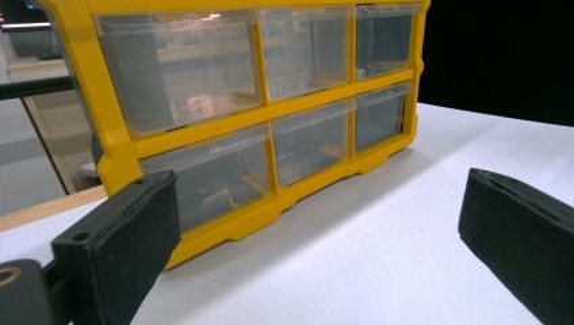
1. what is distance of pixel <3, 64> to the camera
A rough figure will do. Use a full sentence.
Pixel <3, 64> lies at roughly 1.04 meters from the camera.
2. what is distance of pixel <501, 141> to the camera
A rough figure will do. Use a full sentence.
Pixel <501, 141> lies at roughly 0.45 meters from the camera.
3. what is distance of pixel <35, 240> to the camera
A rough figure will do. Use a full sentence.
Pixel <35, 240> lies at roughly 0.32 meters from the camera.
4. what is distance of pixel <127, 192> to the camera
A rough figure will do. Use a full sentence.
Pixel <127, 192> lies at roughly 0.08 meters from the camera.
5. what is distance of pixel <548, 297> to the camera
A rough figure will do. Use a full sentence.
Pixel <548, 297> lies at roughly 0.06 meters from the camera.
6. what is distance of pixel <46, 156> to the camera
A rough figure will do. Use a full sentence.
Pixel <46, 156> lies at roughly 1.11 meters from the camera.
